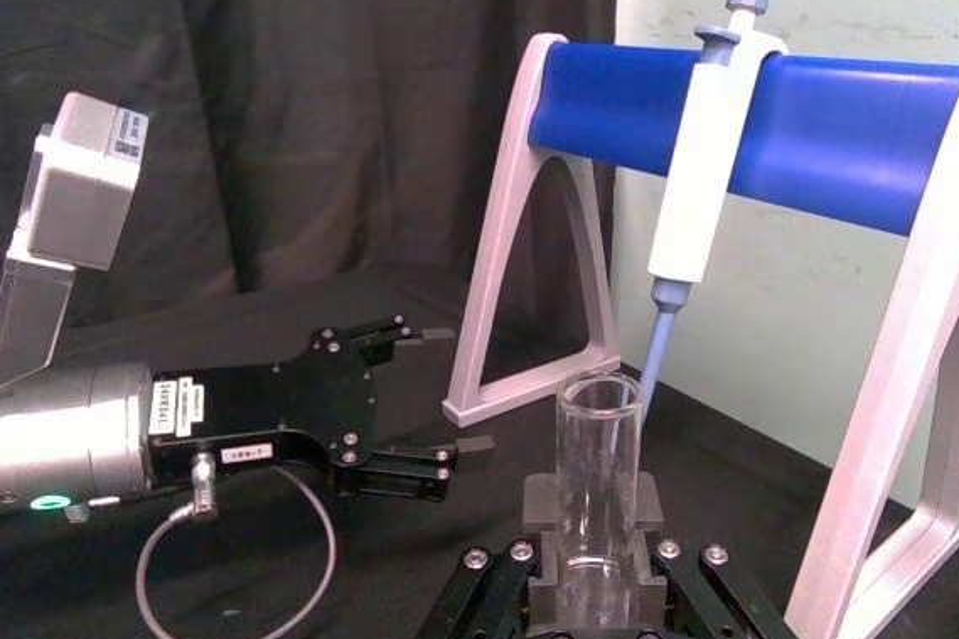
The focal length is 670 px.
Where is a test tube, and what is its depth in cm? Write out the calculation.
Pixel: (597, 454)
Edges: (558, 499), (634, 499)
Apparent span = 634 - 558 = 76 px
Actual span ~ 1.6 cm
Distance from the camera = focal length * actual span / apparent span = 670 * 1.6 / 76 = 14.1 cm
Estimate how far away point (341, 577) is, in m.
0.363
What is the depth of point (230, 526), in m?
0.393
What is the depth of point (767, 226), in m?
0.789
